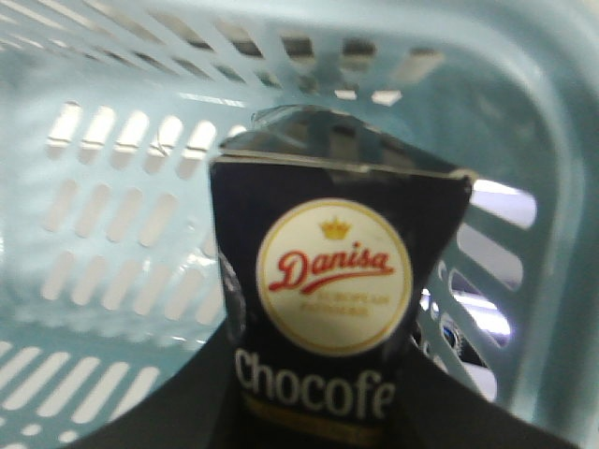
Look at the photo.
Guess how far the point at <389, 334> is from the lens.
3.0 in.
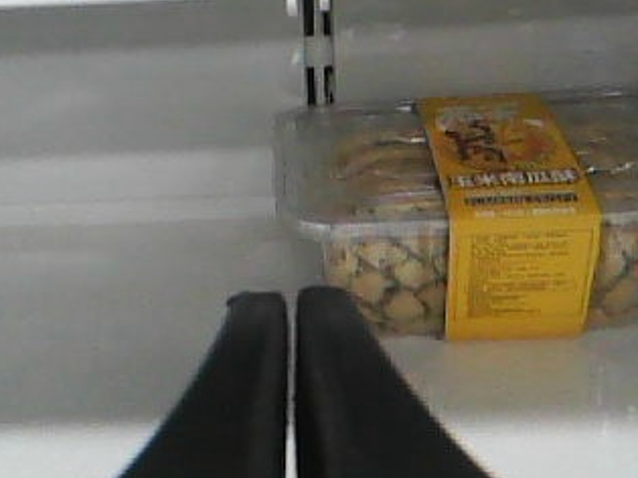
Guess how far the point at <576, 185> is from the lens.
19.8 in.
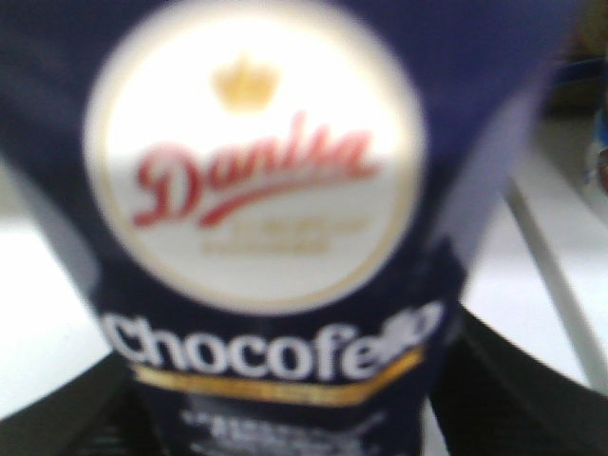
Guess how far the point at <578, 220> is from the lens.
7.5 in.
